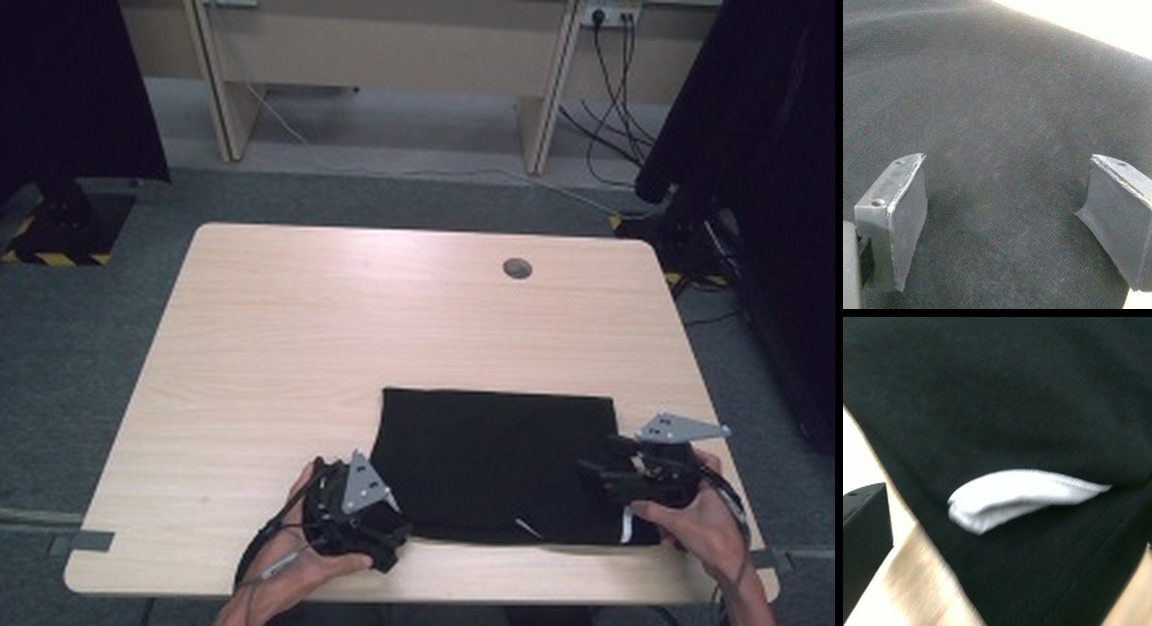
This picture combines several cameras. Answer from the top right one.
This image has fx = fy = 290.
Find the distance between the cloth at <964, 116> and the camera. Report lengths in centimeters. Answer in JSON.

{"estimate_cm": 16.4}

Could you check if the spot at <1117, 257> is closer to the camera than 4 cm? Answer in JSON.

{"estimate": false}

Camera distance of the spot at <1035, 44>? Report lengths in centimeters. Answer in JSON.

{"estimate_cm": 18.7}

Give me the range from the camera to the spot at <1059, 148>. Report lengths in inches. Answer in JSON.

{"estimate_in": 5.7}

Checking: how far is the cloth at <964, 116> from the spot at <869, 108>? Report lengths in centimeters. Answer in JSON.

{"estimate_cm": 5.9}

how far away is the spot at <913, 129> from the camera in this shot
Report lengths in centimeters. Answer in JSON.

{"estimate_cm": 16.2}

